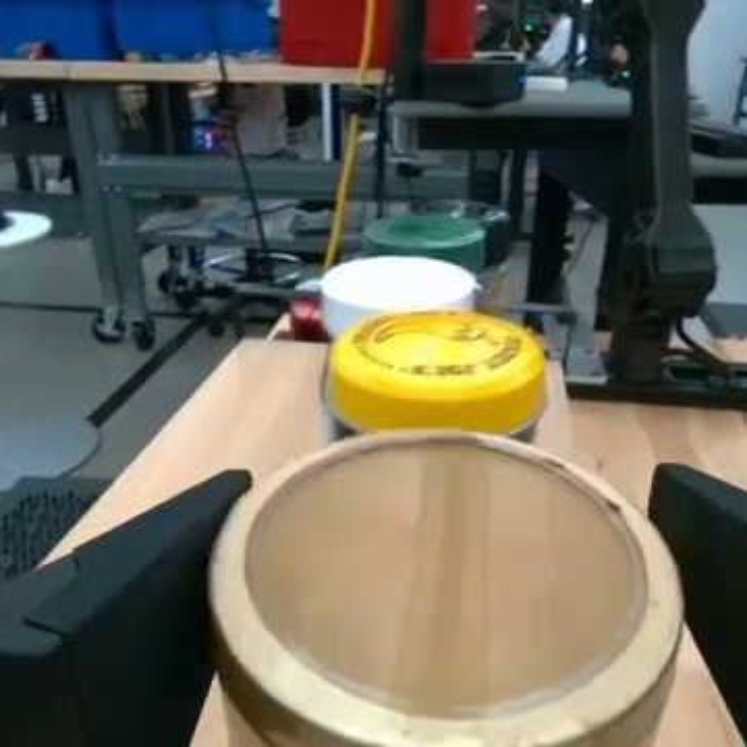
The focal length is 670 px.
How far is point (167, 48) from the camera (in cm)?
211.2
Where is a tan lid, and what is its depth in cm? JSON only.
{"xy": [436, 550], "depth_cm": 9.0}
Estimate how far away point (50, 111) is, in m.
2.787
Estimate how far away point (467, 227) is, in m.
0.248
